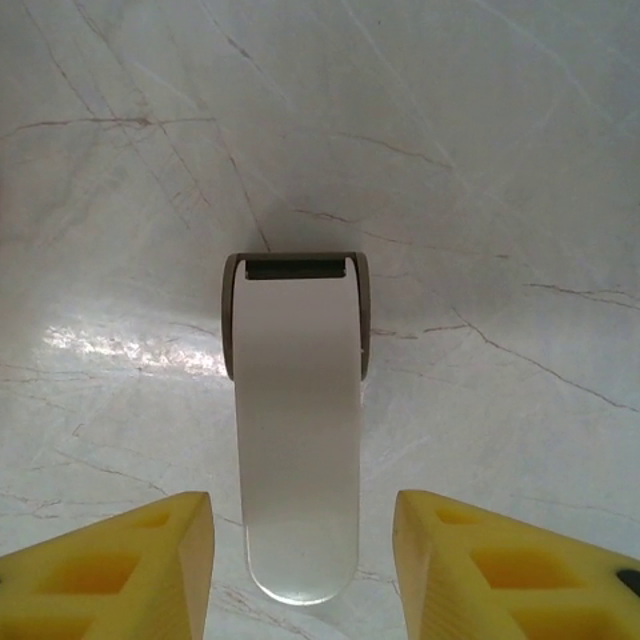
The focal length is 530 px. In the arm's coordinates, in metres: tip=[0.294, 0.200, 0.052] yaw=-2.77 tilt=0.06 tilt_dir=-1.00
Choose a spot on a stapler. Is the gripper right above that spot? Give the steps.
Stapler: pixel (292, 440)
Going straight down, the gripper lands at: (300, 508)
Error right in the image ≈ -0.002 m
Error up in the image ≈ 0.012 m
Image right, in the arm's axes = (cos(yaw), sin(yaw)) = (cos(-2.77), sin(-2.77)) = (-0.932, -0.363)
Image up, in the arm's axes = (-sin(yaw), cos(yaw)) = (0.363, -0.932)
Move = error right * image right + error up * image up = -0.002 * (-0.932, -0.363) + 0.012 * (0.363, -0.932) = (0.006, -0.010) m
Goal = tip + move = (0.294, 0.200) + (0.006, -0.010) = (0.300, 0.190) m
Length of the move = sqrt(0.006^2 + (-0.010)^2) = 0.012 m
Lined up (within 0.02 m)? 0.012 < 0.02, so yes
